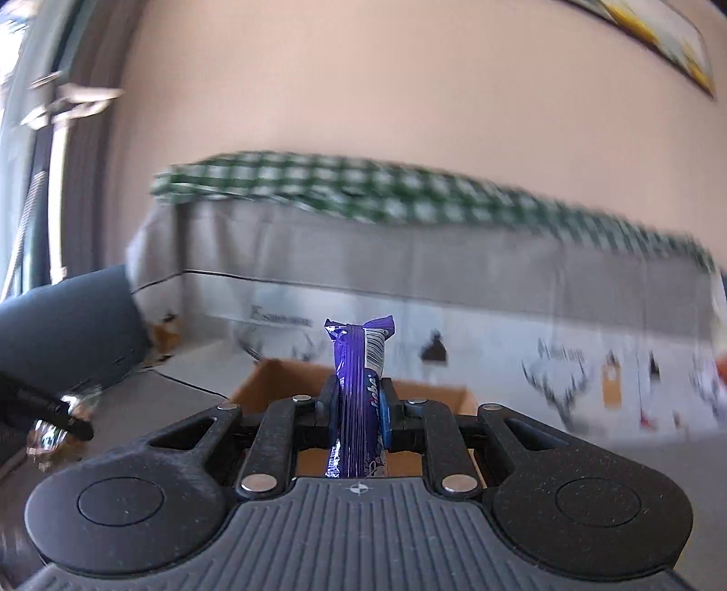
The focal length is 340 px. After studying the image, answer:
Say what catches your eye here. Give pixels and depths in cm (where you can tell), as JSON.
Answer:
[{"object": "wrapped bar", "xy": [359, 387], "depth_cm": 12.2}, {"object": "cushion", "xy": [68, 328]}, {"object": "box", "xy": [291, 378], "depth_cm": 44.5}]

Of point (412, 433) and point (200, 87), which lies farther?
point (200, 87)

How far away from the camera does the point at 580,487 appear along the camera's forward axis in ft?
0.157

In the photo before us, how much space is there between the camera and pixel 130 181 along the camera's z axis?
85.0cm

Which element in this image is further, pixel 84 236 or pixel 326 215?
pixel 84 236

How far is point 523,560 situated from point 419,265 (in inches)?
26.03

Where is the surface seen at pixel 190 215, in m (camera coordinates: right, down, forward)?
(-0.381, -0.198, 0.671)

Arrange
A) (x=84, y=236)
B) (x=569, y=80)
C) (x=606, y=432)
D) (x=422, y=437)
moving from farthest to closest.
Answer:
(x=84, y=236) > (x=569, y=80) > (x=606, y=432) > (x=422, y=437)

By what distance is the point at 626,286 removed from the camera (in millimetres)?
650

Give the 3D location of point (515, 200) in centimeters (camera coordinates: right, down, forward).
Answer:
(33.7, -22.7, 66.2)

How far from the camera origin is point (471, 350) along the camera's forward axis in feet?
2.197

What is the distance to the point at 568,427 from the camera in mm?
551

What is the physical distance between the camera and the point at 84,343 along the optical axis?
0.420 metres

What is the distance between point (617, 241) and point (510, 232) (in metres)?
0.314

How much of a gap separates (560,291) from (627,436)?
1.201ft

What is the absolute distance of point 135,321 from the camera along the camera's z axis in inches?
22.12

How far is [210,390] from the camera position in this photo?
1.798ft

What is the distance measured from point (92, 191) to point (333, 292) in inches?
34.55
